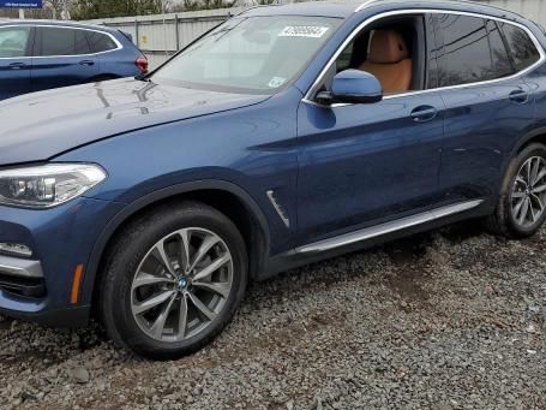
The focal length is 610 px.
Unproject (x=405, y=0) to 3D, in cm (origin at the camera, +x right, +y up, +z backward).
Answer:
(85, 131, -387)

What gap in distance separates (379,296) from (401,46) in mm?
1602

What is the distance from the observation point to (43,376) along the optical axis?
280 cm

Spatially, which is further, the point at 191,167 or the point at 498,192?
the point at 498,192

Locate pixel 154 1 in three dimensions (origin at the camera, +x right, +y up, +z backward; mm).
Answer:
(-4703, 8029, -23455)

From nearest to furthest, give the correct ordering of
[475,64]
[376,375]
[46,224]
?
[46,224] → [376,375] → [475,64]

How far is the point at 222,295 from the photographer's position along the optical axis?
3.04 m

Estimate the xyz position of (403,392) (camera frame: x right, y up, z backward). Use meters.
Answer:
(0.58, -0.84, -2.78)

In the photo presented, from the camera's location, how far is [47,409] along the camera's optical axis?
8.48 ft

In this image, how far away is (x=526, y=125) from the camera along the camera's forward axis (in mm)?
4367

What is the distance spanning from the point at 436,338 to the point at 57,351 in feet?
6.39

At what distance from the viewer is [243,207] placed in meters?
3.00

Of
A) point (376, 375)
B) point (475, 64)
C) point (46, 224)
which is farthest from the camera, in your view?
point (475, 64)

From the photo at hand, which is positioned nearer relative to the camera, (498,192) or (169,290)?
(169,290)

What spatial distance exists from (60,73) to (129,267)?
6.82m

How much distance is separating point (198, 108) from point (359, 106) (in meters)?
0.96

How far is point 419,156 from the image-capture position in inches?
145

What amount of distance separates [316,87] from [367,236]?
93 cm

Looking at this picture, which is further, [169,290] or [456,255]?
[456,255]

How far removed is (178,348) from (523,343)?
1785 mm

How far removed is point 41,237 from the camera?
2451 millimetres

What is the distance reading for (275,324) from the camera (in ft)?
11.0

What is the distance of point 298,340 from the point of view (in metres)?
3.19
